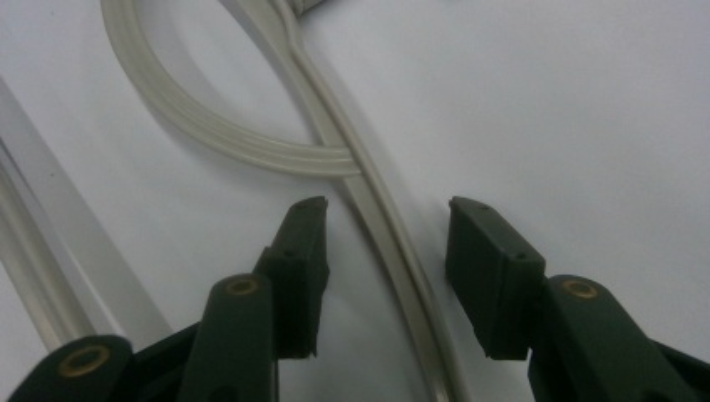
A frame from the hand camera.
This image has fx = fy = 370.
Query: depth from camera for pixel (551, 64)
Result: 12.0 centimeters
Query: What's the range from the camera to pixel (478, 79)?
Result: 11.8 centimeters
Query: Find the distance between pixel (149, 210) and the camera.
Result: 11.0 centimeters
Query: Please compute the straight-line distance between pixel (37, 171) and pixel (149, 210).
Result: 3.8 centimeters
Query: Range to pixel (484, 144)?
Result: 11.4 centimeters
Query: What's the depth of pixel (61, 76) in this frame?
Result: 11.8 centimeters
